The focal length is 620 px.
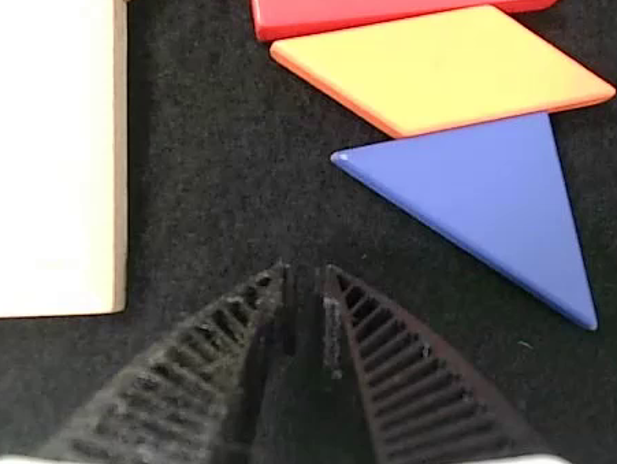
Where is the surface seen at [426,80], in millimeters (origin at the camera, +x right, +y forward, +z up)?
(26, 134, 33)

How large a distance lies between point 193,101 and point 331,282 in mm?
52

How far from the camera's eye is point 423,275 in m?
0.139

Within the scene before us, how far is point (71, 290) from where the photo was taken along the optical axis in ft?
0.445

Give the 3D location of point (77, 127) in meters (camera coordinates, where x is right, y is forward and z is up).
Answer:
(-0.050, 0.137, 0.023)

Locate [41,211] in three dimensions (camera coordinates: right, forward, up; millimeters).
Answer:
(-57, 136, 5)

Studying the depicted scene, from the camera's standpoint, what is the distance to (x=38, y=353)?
138 millimetres

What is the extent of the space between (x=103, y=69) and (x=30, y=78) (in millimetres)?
16

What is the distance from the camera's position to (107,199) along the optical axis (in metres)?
0.136

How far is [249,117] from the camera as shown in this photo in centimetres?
14.0

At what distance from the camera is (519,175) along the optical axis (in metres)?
0.134

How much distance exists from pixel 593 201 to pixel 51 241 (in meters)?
0.120

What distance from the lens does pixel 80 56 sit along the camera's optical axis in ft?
0.450

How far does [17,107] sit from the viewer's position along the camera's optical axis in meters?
0.137

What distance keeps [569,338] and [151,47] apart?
0.376ft

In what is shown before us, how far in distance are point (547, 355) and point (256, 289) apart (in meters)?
0.067

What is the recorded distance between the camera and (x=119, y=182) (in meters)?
0.138

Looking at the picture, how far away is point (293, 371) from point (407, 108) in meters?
0.062
